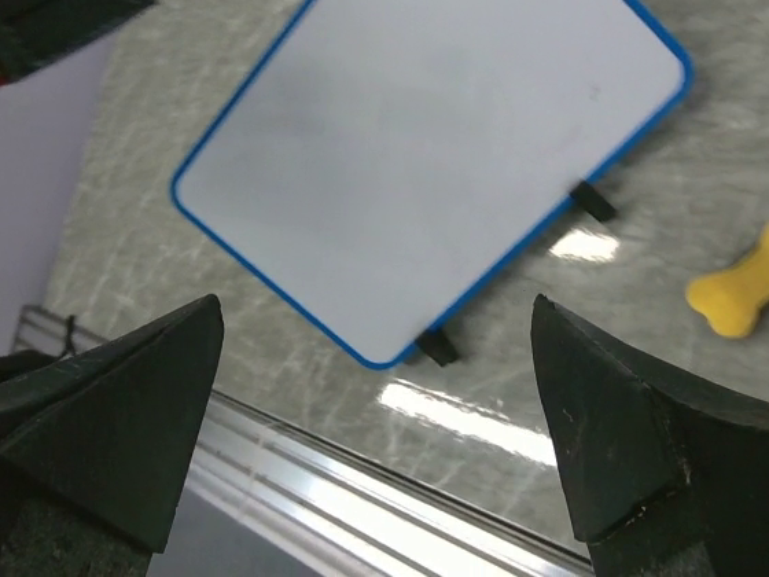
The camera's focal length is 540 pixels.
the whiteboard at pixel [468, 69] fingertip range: 22.9 cm.
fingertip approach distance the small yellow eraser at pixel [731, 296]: 8.9 cm.
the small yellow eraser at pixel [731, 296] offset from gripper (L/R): Right: 19.3 cm.
